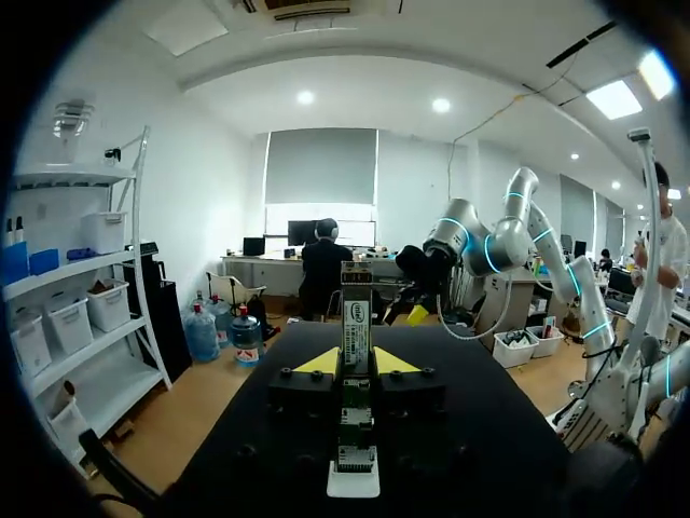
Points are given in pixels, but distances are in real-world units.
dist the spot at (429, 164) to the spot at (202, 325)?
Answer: Estimated: 3.36m.
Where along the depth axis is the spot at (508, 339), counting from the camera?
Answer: The depth is 1.68m.
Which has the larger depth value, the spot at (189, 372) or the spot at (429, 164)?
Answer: Probably the spot at (429, 164).
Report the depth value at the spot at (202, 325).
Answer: It's roughly 1.49m from the lens.
